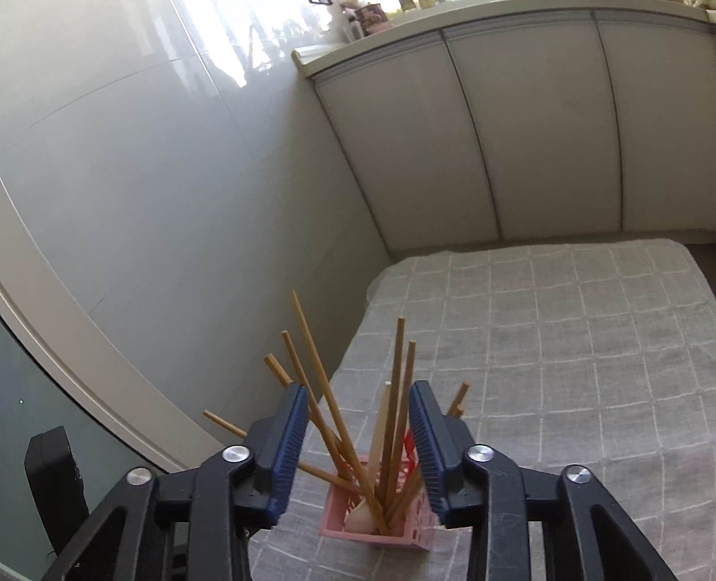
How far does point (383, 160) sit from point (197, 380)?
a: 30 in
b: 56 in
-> a
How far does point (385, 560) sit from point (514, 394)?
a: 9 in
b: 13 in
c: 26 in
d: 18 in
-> a
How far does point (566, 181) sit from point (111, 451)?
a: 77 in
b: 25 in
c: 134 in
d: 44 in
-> d
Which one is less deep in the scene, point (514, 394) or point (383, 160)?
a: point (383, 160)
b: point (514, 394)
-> b
